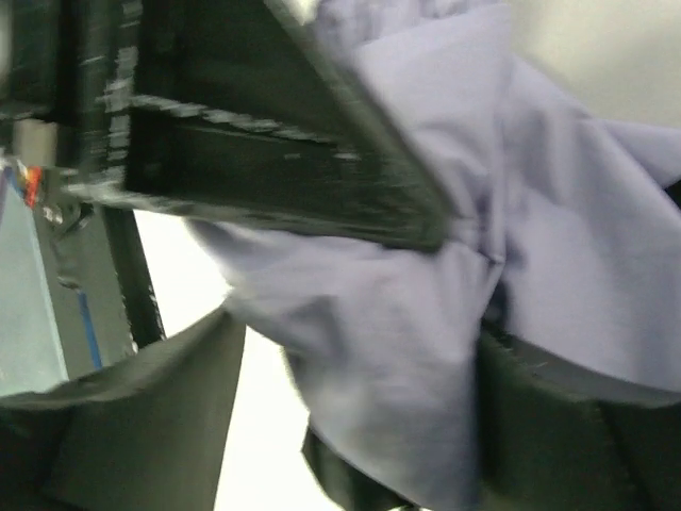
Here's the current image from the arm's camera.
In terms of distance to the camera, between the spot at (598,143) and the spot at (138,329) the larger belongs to the spot at (138,329).
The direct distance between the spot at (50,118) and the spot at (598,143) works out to 140 millimetres.
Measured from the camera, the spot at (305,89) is 108 millimetres away.
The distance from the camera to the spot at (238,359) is 138 millimetres.
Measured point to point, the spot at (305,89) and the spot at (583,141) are 79 millimetres apart.
